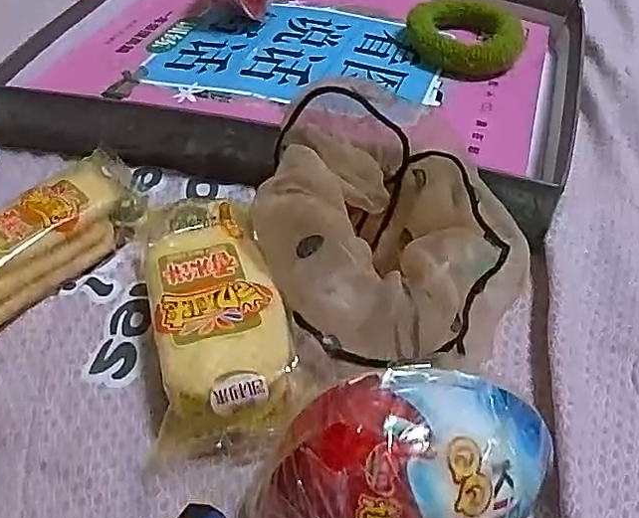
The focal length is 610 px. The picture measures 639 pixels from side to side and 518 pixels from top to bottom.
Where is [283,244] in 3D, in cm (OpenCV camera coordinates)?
(-1.1, -0.5, 19.2)

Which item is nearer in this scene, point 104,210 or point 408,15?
point 104,210

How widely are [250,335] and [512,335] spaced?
0.096 metres

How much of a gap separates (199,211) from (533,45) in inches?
10.33

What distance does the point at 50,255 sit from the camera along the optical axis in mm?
218

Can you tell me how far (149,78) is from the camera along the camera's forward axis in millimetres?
337

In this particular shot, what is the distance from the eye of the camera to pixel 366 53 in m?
0.353

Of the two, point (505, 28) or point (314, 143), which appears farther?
point (505, 28)

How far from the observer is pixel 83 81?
0.336 m

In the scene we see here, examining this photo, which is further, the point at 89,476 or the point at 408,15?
the point at 408,15

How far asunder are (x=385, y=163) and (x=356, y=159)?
0.010m

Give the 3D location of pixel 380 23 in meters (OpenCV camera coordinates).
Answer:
(0.033, -0.155, 0.381)

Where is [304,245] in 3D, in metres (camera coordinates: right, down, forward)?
(-0.005, -0.004, 0.186)

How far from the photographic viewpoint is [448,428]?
0.420 feet

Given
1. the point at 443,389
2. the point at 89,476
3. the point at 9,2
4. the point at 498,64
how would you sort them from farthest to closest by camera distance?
the point at 9,2, the point at 498,64, the point at 89,476, the point at 443,389

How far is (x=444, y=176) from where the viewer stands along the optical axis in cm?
20.2

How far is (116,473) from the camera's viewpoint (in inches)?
6.64

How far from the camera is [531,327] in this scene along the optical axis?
21.3cm

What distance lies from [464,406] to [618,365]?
0.307ft

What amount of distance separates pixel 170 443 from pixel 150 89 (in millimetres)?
218

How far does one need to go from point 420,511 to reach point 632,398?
106 millimetres

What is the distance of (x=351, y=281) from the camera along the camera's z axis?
182 millimetres

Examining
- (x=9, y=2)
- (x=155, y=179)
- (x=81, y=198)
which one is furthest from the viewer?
(x=9, y=2)
